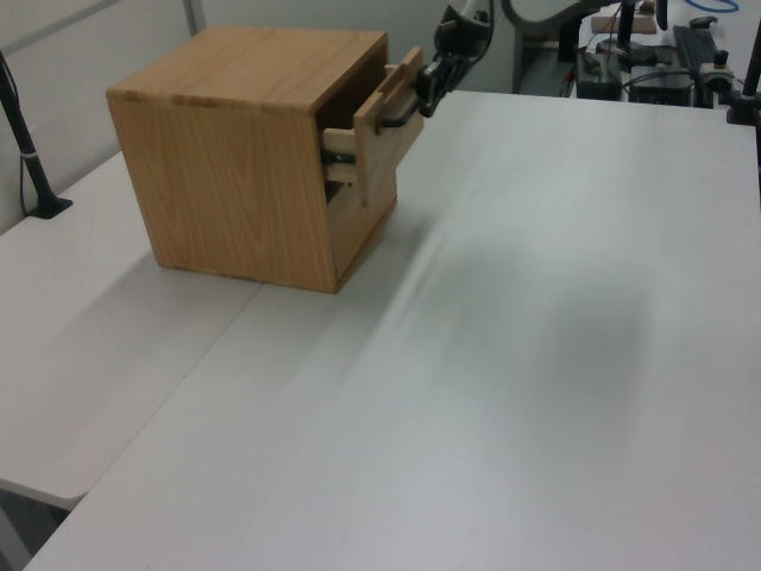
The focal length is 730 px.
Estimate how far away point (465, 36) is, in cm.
104.7
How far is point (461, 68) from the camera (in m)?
1.119
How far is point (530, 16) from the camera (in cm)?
89.9
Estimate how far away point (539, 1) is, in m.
0.884
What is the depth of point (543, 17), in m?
0.895
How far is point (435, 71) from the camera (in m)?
1.104
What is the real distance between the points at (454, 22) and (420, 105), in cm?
15.2
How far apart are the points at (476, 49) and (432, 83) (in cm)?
8.1
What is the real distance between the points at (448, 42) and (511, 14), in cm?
16.0
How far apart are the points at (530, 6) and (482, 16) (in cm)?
13.7
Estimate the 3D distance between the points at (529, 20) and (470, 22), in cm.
15.3
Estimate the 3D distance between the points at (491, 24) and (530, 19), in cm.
14.0
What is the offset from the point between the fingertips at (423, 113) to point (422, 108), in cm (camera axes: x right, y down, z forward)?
-0.3, -0.3, -2.0
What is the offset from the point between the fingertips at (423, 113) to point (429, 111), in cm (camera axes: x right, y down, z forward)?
0.8, 0.1, -1.9
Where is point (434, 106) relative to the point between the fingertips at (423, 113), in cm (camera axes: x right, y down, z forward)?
1.7, -0.9, -1.1
